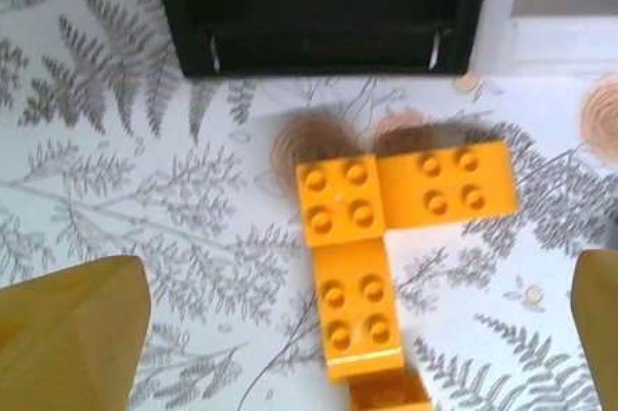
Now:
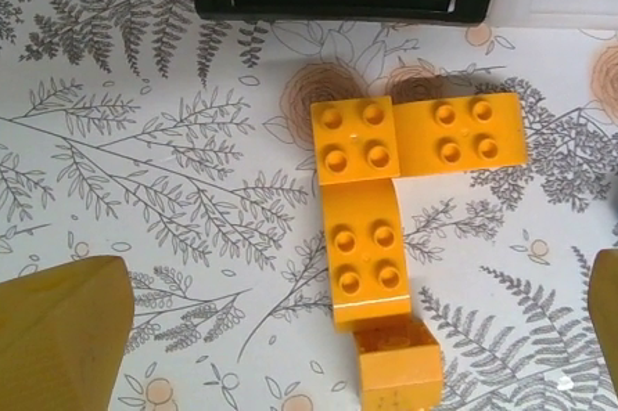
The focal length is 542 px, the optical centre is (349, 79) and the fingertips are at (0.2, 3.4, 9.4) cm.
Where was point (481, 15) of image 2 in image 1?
[463, 69]
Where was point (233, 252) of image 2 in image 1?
[229, 307]
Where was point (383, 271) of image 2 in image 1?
[374, 327]
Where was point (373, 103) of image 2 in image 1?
[356, 163]
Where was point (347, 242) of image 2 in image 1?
[337, 299]
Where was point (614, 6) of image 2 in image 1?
[598, 52]
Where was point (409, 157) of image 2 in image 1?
[396, 211]
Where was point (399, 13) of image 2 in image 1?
[382, 69]
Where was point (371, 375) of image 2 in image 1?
out of view
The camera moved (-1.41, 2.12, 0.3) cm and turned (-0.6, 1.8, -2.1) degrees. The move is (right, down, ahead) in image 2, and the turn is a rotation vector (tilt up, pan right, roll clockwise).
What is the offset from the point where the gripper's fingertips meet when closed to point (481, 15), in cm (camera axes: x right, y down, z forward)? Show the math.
Same point in image 1: (463, 69)
Lens distortion: small
Corrected for the turn = (463, 69) rotated by (0.6, -1.8, 2.1) degrees = (446, 67)
Shift in y = 67 − 15 = 52 px
Pixels from centre = 67 − 79 = -12 px
Depth = (focal length × move down − pixels from centre × move ahead) / shift = (542 × 2.12 − (-12) × 0.3) / 52 = (1149.04 − (-3.6)) / 52 = 1152.64 / 52 = 22.2 cm
Right of the camera = (x − centre x) × depth / focal length = (481 − 349) × 22.2 / 542 = 5.4 cm
Down from the camera = (y − centre y) × depth / focal length = (15 − 79) × 22.2 / 542 = -2.6 cm
Offset = (right, down, depth) − fingertips = (5.4, -2.6, 22.2) − (0.2, 3.4, 9.4) = (5.2, -6.0, 12.8) cm
Between the fingers? no
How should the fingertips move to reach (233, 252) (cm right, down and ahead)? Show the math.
Same point in image 1: (229, 307)
Lens distortion: small
Corrected for the turn = (229, 307) rotated by (0.6, -1.8, 2.1) degrees = (203, 297)
Shift in y = 297 − 252 = 45 px
Pixels from centre = 297 − 79 = 218 px
Depth = (focal length × move down − pixels from centre × move ahead) / shift = (542 × 2.12 − 218 × 0.3) / 45 = (1149.04 − 65.4) / 45 = 1083.64 / 45 = 24.1 cm
Right of the camera = (x − centre x) × depth / focal length = (233 − 349) × 24.1 / 542 = -5.2 cm
Down from the camera = (y − centre y) × depth / focal length = (252 − 79) × 24.1 / 542 = 7.7 cm
Offset = (right, down, depth) − fingertips = (-5.2, 7.7, 24.1) − (0.2, 3.4, 9.4) = (-5.4, 4.3, 14.7) cm
Between the fingers? no
